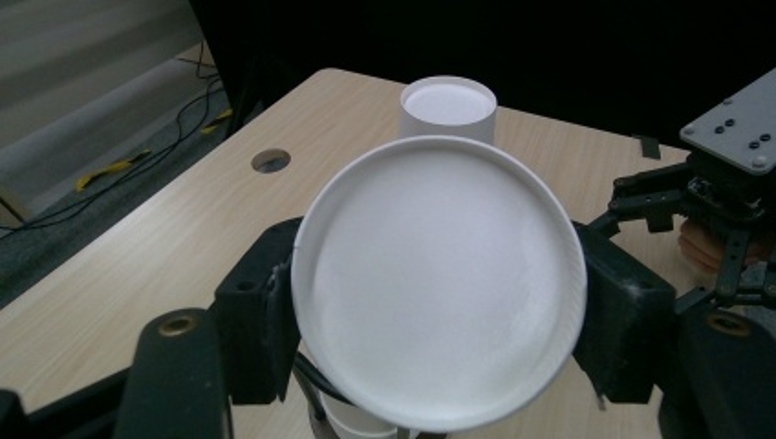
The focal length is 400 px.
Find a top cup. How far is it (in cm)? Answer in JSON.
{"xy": [449, 103], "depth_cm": 22.1}
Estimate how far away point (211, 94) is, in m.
1.905
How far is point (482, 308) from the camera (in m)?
0.081
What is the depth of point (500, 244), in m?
0.082
